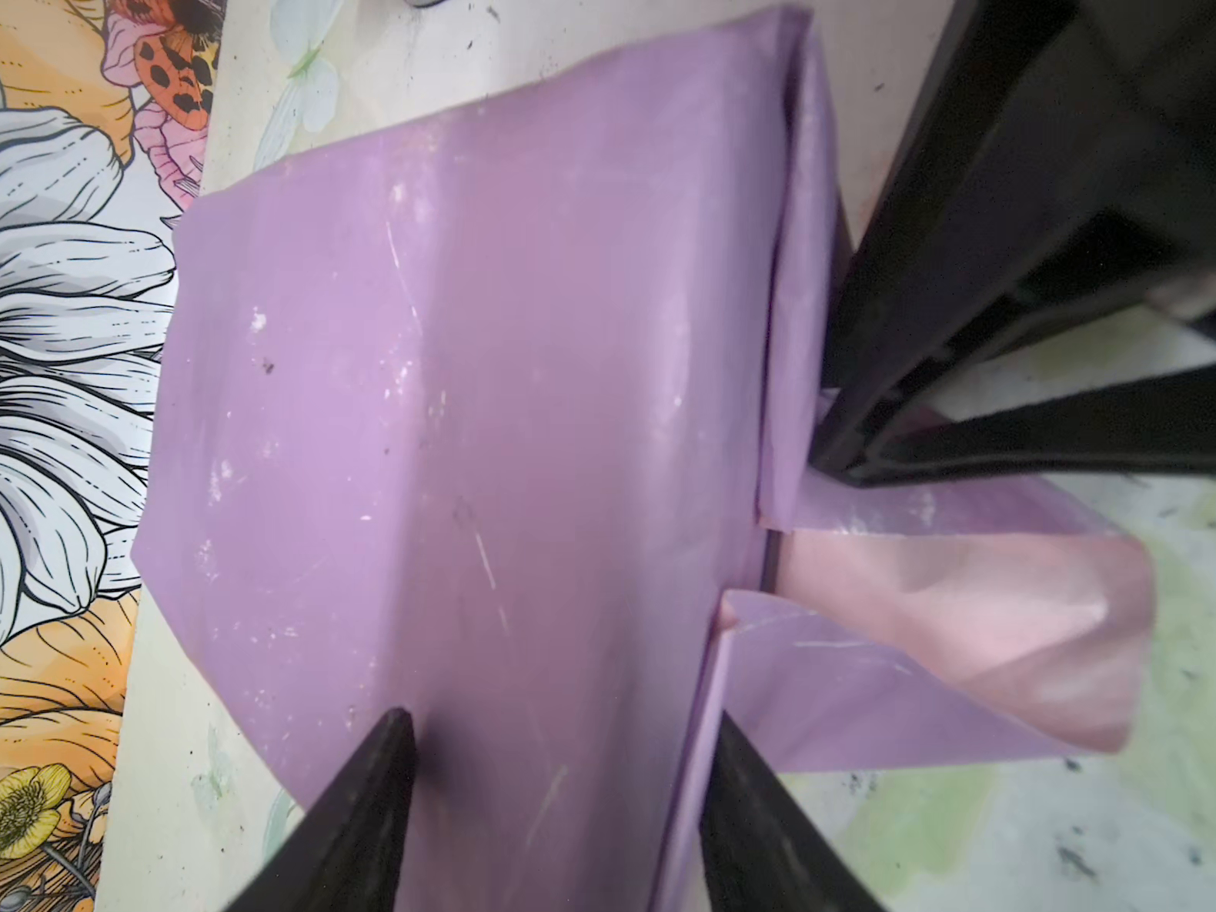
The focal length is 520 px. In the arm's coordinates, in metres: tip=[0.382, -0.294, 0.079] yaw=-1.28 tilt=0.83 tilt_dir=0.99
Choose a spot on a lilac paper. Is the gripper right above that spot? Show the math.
Lilac paper: at (459, 444)
Where the gripper would land: (552, 745)
Error right in the image ≈ -0.010 m
Error up in the image ≈ 0.051 m
Image right, in the arm's axes = (cos(yaw), sin(yaw)) = (cos(-1.28), sin(-1.28)) = (0.287, -0.958)
Image up, in the arm's axes = (-sin(yaw), cos(yaw)) = (0.958, 0.287)
Move = error right × image right + error up × image up = -0.010 × (0.287, -0.958) + 0.051 × (0.958, 0.287) = (0.046, 0.024) m
Target = tip + move = (0.382, -0.294) + (0.046, 0.024) = (0.428, -0.270) m
Length of the move = √(0.046² + 0.024²) = 0.052 m
Lined up (within 0.02 m)? 0.052 ≥ 0.02, so no
